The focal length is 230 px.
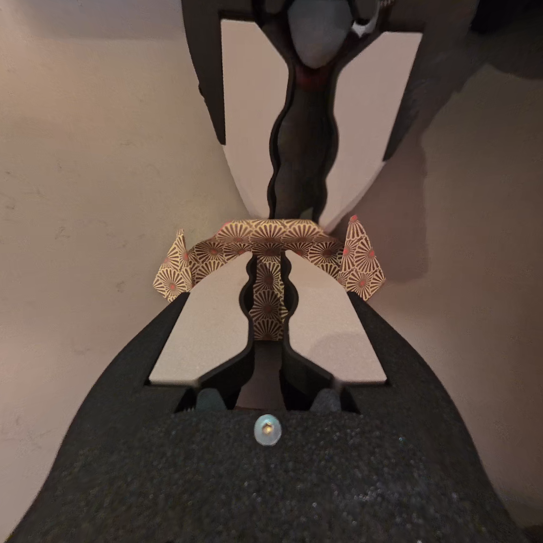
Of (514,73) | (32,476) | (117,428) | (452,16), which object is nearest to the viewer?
(117,428)

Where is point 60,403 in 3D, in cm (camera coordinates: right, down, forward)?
(-13.0, 8.1, 14.0)

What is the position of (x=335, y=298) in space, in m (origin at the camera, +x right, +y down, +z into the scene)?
(0.026, 0.011, 0.091)

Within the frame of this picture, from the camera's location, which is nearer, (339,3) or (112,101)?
(339,3)

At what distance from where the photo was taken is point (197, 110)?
162 mm

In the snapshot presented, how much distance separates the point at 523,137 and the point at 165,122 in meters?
0.242

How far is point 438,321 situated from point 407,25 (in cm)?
14.0

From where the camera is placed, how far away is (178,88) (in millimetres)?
165

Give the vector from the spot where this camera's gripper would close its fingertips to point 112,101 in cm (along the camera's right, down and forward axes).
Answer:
(-11.4, -11.4, 2.2)

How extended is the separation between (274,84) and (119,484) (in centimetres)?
12.5

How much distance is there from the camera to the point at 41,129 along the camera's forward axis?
16.4 centimetres

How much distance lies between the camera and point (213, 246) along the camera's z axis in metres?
0.144

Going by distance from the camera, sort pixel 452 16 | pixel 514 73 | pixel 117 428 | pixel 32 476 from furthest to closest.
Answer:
pixel 514 73, pixel 32 476, pixel 452 16, pixel 117 428

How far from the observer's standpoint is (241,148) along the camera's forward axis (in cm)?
10.6

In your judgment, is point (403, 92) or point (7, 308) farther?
point (7, 308)

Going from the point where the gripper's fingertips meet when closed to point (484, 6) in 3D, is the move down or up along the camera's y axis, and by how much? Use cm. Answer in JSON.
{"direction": "up", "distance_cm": 16.4}

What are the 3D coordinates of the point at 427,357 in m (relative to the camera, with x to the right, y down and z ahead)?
(0.093, 0.051, 0.136)

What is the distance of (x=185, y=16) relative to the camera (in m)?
0.081

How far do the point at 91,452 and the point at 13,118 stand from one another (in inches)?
9.51

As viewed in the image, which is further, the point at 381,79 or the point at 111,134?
the point at 111,134

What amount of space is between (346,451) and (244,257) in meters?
0.089

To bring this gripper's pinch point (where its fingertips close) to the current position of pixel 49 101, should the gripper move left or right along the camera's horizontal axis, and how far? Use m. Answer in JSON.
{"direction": "left", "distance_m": 0.161}

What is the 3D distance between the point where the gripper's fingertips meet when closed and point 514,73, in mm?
210

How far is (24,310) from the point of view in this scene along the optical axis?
14.8 cm

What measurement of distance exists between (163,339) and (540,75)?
0.921ft

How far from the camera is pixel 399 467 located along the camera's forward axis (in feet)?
0.143

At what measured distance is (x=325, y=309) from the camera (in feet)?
0.281
